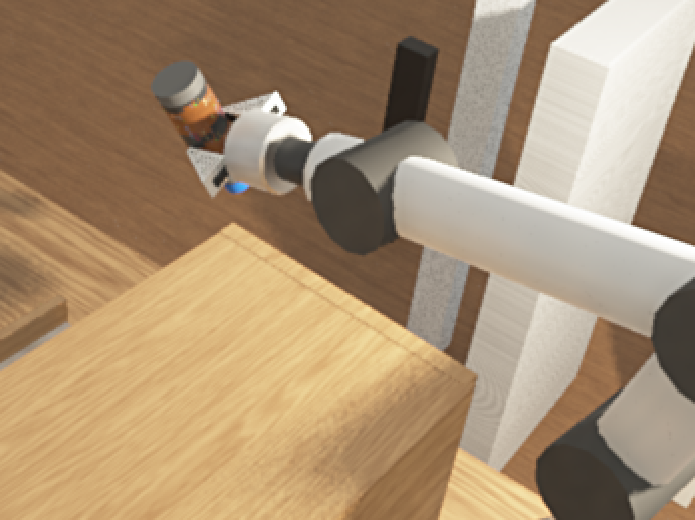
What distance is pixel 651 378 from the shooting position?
34.09 inches

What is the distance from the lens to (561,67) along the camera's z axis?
1.658 m

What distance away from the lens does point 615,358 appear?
2588 millimetres

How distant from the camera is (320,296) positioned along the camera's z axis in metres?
0.847

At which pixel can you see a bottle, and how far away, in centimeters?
(193, 111), 116.1 centimeters

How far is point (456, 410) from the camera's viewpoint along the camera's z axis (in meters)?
0.791

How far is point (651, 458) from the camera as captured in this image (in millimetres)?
893

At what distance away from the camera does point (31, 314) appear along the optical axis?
1.047 m

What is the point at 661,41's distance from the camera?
179.3 cm
